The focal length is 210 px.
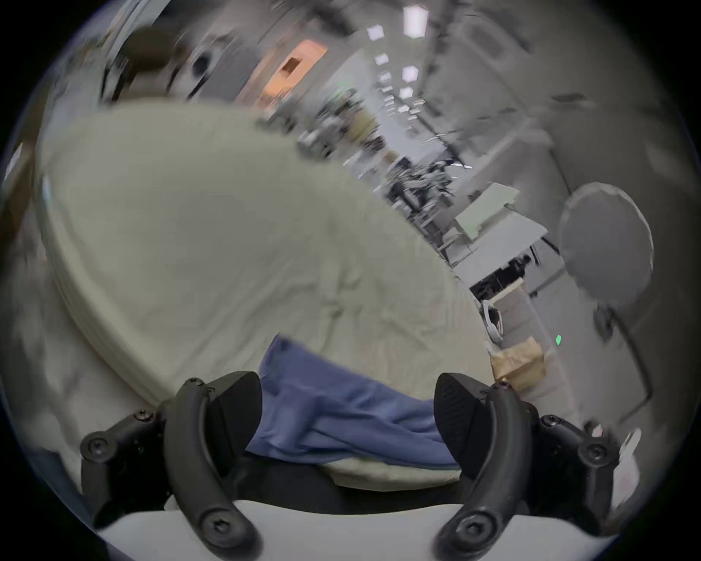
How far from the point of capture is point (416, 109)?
4891 millimetres

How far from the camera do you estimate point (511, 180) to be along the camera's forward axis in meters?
4.421

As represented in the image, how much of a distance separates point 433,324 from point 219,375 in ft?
1.643

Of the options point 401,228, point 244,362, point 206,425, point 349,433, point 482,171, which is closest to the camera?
point 206,425

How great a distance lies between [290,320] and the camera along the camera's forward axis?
22.5cm

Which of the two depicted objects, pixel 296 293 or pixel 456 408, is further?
pixel 296 293

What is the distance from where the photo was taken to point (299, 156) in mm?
528

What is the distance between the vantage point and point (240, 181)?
0.293 metres

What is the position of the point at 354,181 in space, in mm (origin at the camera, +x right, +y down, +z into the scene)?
(16, -391, 755)

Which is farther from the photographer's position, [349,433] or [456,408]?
[349,433]

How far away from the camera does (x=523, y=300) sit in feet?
3.570

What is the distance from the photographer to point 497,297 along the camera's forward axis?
4.269ft

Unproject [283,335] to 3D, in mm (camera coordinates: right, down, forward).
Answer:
(-70, 57, 207)

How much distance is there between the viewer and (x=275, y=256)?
262mm

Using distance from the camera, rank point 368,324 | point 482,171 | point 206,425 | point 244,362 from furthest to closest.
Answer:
point 482,171
point 368,324
point 244,362
point 206,425

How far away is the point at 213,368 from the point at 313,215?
0.321m

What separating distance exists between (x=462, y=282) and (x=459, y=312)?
20.55 inches

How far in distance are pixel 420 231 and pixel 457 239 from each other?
1.157m

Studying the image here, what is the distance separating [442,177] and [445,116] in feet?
12.177

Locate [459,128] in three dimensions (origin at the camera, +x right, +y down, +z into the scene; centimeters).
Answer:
(354.0, -498.0, 495.4)

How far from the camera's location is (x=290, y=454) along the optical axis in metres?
0.137

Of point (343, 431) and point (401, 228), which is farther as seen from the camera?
point (401, 228)

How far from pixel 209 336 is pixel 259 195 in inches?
9.83
